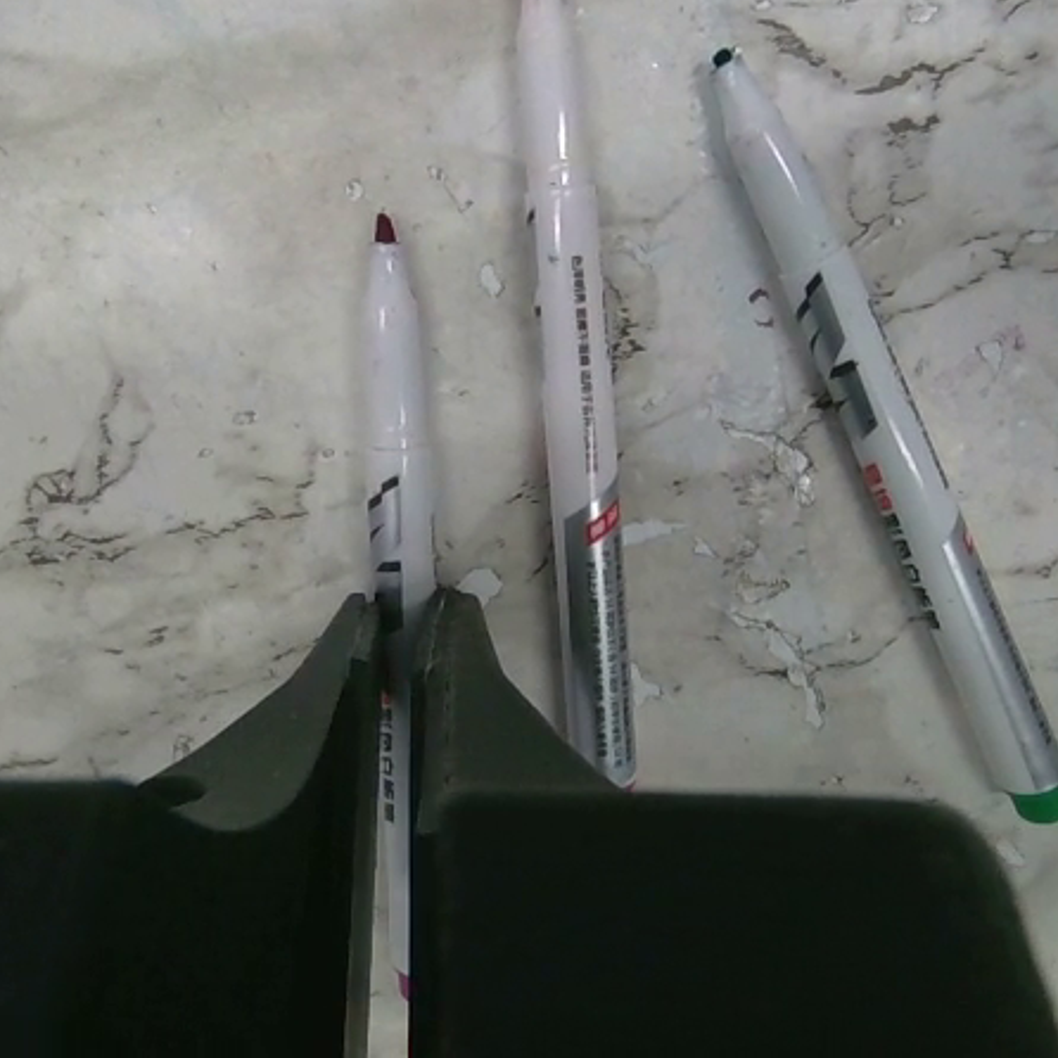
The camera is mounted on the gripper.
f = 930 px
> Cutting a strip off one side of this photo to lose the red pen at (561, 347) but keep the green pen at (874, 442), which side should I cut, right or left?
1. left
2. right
1.
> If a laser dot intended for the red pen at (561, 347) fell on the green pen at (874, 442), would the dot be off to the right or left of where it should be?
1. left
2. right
2.
